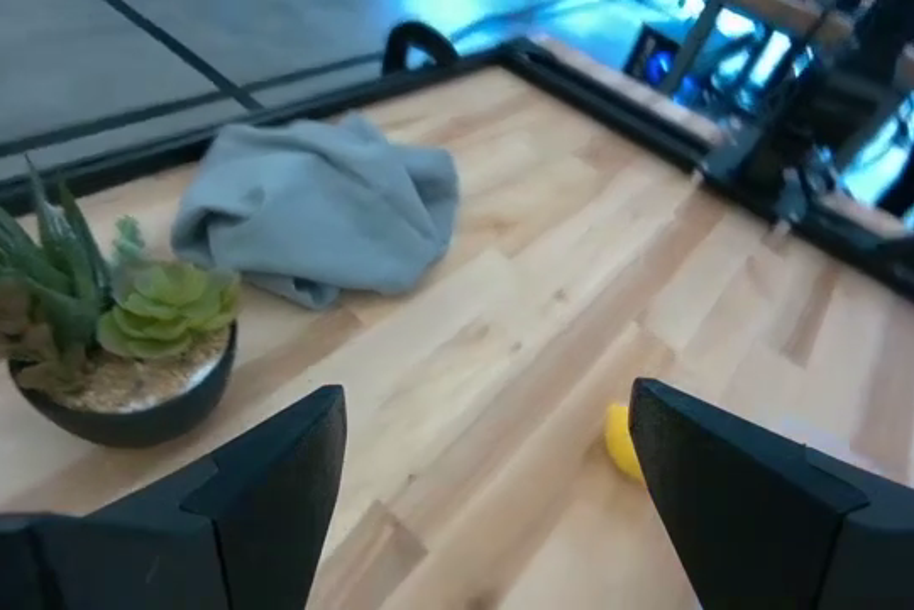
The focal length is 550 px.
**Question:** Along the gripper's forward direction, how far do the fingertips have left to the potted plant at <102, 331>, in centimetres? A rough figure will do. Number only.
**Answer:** 14

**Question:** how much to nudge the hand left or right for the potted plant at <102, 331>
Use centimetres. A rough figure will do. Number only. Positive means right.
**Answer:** -17

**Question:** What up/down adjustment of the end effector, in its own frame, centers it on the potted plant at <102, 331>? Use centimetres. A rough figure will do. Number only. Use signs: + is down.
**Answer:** 4

